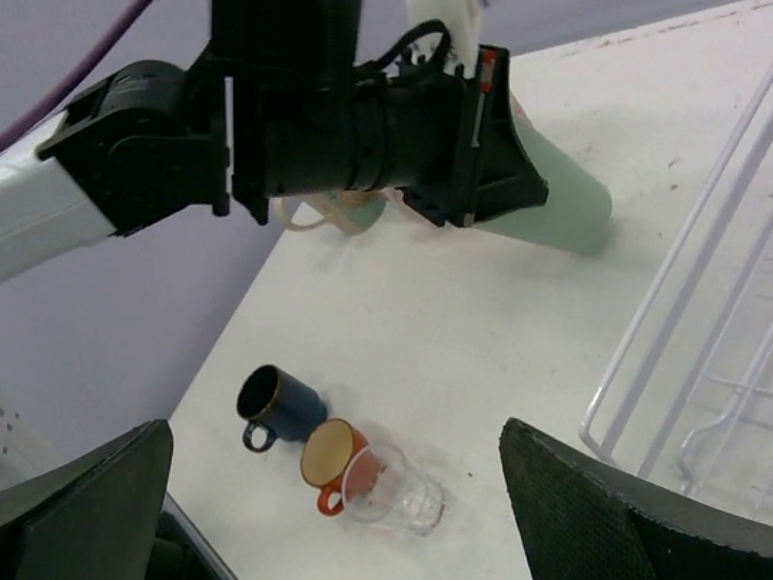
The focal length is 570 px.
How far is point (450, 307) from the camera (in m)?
0.562
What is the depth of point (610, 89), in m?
0.558
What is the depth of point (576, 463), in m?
0.104
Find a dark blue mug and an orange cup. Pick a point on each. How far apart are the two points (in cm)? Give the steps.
Dark blue mug: at (279, 406), depth ≈ 55.7 cm
Orange cup: at (334, 441), depth ≈ 50.3 cm
Gap in the image plane ≈ 6.0 cm
Depth gap = 55.7 - 50.3 = 5.4 cm
Total distance = √(gap in the image plane² + depth gap²) = √(6.0² + 5.4²) = 8.1 cm
